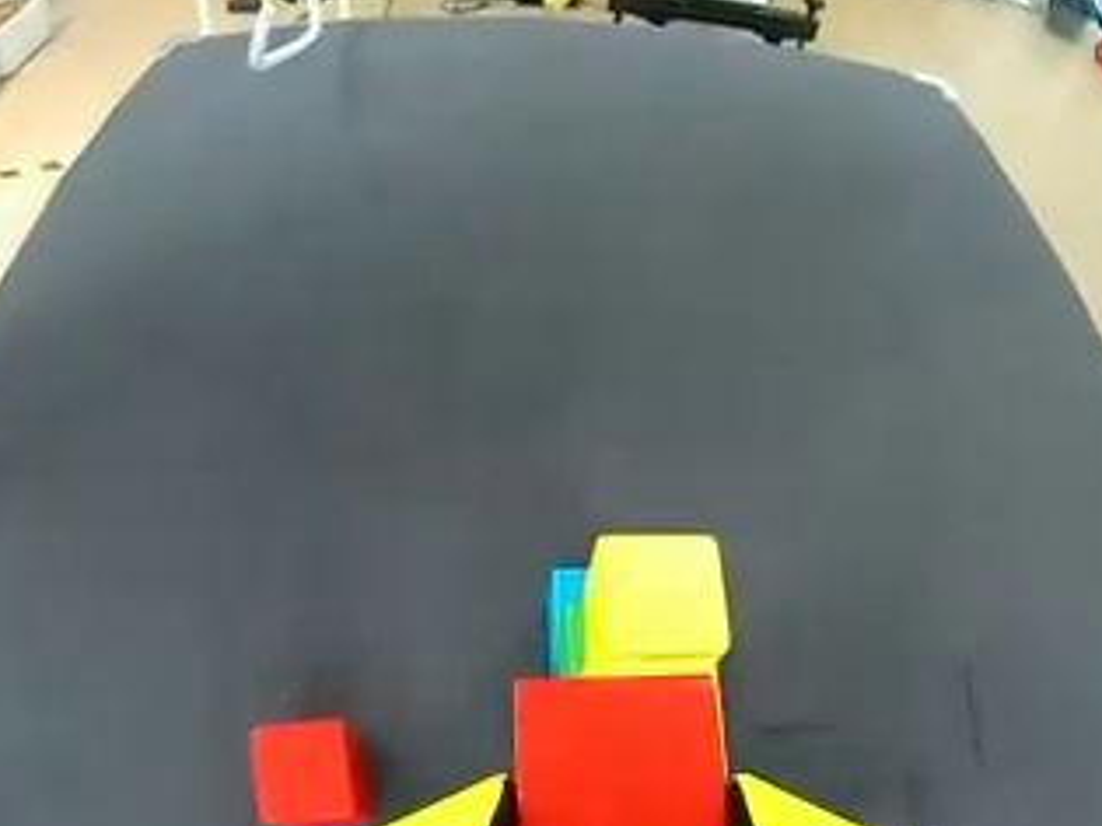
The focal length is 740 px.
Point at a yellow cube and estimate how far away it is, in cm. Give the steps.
Position in the image: (652, 586)
Edges: (585, 605), (725, 605)
Size in pixels = 725 - 585 = 140 px
Actual size ≈ 3.3 cm
Distance = focal length × actual size / size in pixels = 740 × 3.3 / 140 = 17.4 cm
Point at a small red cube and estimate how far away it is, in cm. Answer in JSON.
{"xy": [313, 785], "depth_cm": 19.0}
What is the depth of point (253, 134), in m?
0.37
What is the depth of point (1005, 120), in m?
2.28
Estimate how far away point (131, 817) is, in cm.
19.4
